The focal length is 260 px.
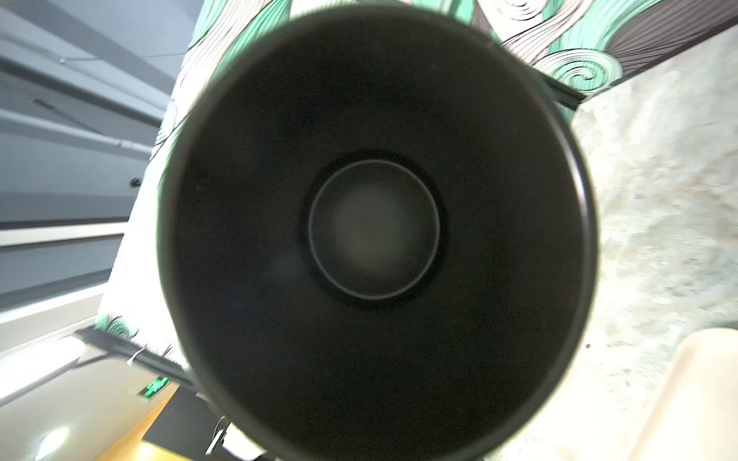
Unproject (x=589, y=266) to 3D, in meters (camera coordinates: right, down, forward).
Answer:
(0.046, 0.008, 0.058)

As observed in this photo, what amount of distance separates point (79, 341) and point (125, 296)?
5.67 inches

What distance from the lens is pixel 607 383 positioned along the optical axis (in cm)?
32.0

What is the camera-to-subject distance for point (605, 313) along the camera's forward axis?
35.7cm

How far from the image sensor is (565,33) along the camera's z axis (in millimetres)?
514

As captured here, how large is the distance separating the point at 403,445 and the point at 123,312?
3.170 feet

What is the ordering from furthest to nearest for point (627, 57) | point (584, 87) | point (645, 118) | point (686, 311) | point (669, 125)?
point (584, 87) > point (627, 57) > point (645, 118) > point (669, 125) > point (686, 311)

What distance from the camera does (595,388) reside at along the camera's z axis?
0.330m

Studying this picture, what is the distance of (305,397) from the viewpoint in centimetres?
7.3

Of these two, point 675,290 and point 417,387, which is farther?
point 675,290

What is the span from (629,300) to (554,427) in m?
0.192

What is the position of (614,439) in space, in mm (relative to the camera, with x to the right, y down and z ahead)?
(263, 223, 289)

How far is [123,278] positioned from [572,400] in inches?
39.94

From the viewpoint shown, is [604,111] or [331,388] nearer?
[331,388]

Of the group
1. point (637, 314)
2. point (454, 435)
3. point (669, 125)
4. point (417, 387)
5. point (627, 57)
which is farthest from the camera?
point (627, 57)

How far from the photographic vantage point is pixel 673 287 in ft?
0.967

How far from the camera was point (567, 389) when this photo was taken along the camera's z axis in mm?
366

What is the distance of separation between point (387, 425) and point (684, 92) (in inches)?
23.04

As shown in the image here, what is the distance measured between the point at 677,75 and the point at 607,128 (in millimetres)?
110

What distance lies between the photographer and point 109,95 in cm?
204.9

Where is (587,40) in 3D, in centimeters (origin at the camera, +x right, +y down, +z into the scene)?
(40.8, -34.2, 50.8)

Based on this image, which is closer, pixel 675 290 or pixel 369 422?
pixel 369 422

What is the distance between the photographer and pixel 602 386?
324 millimetres
